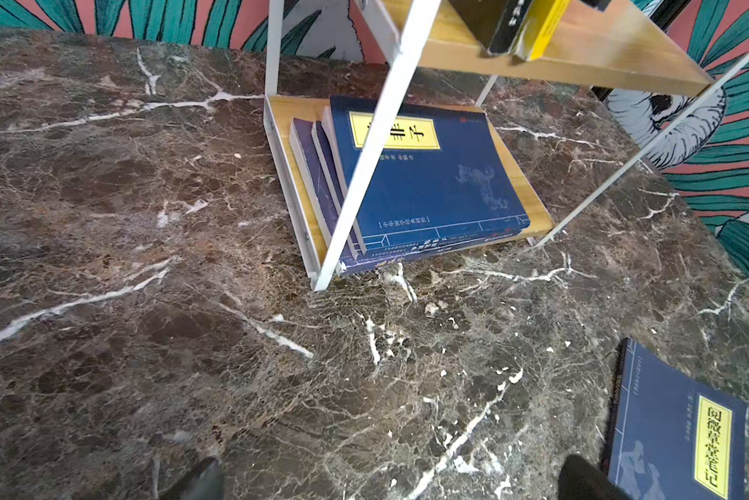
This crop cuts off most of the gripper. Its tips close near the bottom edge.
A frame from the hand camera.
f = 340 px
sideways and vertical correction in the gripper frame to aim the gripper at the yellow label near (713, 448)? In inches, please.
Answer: right 13.1 in, down 8.3 in
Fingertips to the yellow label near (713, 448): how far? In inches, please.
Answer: 16.9 in
